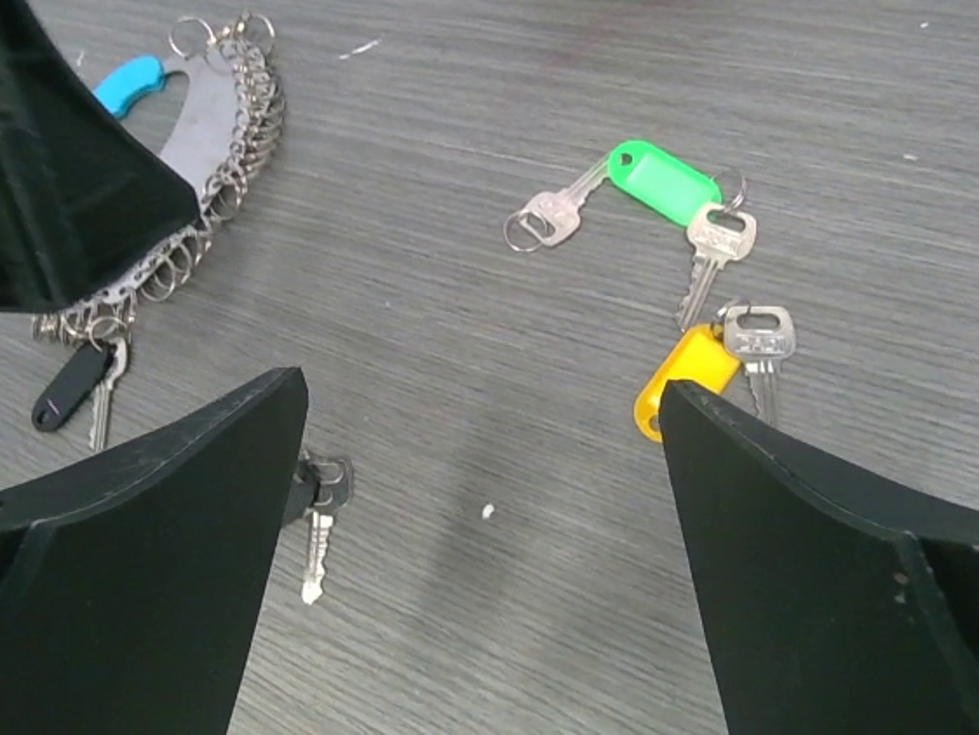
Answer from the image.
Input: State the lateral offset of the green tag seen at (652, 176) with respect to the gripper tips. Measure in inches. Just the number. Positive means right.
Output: 2.6
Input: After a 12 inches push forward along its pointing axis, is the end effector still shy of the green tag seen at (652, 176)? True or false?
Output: False.
